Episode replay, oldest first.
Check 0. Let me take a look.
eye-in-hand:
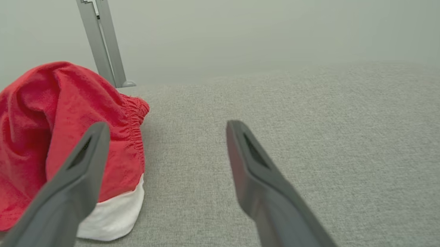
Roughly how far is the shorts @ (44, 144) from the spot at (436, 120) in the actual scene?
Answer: Roughly 0.377 m in a straight line.
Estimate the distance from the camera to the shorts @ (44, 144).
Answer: It's roughly 0.205 m from the lens.
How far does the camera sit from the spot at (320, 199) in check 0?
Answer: Close to 0.256 m.
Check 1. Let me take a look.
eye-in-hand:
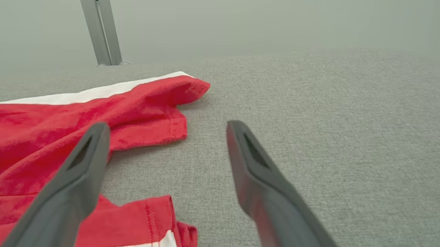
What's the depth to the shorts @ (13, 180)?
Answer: Roughly 0.219 m.
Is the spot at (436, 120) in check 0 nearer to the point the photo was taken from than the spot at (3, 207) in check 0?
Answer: No.
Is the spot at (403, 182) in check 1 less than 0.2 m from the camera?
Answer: No.
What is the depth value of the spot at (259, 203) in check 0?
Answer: Its depth is about 0.085 m.
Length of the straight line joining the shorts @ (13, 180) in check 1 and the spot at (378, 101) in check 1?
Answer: approx 0.374 m
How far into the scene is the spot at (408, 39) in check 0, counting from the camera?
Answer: About 0.835 m from the camera.
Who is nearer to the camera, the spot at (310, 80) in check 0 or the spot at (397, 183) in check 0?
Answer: The spot at (397, 183) in check 0 is closest.
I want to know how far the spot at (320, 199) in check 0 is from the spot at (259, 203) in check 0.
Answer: About 0.188 m.
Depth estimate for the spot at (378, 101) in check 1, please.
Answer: Roughly 0.356 m.
